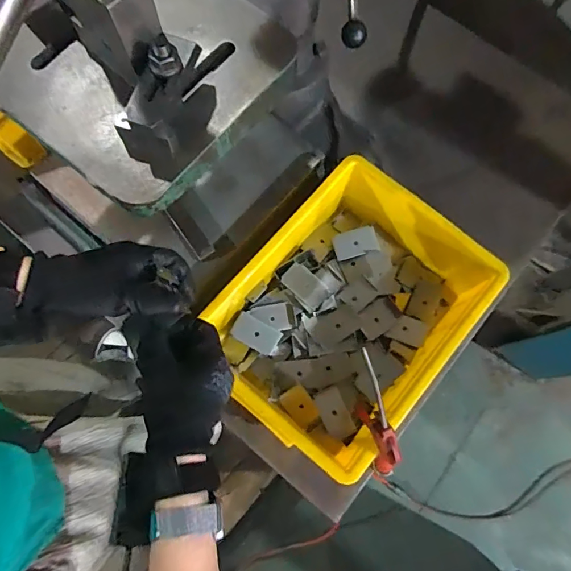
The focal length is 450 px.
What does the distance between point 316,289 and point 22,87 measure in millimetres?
409

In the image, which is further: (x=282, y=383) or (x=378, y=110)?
(x=378, y=110)

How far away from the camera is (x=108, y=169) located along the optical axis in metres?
0.421

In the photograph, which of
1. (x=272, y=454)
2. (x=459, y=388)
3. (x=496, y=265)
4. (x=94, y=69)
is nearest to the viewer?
(x=94, y=69)

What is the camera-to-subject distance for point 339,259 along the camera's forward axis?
2.191 feet

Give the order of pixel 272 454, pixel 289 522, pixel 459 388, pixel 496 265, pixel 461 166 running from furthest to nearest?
1. pixel 459 388
2. pixel 289 522
3. pixel 461 166
4. pixel 272 454
5. pixel 496 265

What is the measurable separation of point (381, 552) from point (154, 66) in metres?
1.310

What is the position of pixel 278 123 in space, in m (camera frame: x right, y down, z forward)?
(-0.010, -0.249, 0.696)

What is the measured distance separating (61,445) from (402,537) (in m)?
1.048

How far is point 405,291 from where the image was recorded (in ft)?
2.145

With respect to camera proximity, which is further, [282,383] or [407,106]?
[407,106]

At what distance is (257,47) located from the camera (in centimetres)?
46.3

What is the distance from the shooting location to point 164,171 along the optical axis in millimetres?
417

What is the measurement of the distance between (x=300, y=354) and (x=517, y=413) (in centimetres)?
99.5

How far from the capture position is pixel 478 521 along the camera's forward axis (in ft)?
4.190

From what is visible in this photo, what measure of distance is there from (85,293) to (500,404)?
1.302m

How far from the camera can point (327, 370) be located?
2.017ft

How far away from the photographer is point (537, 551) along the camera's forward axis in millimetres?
1244

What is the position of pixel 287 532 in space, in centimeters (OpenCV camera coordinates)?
(0.5, 67.9, 124.3)

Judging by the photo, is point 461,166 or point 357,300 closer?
point 357,300

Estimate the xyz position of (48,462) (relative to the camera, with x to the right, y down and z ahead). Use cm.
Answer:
(-25.1, 18.7, 47.9)

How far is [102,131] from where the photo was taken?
43.0 centimetres

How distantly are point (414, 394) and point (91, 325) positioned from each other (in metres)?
1.015
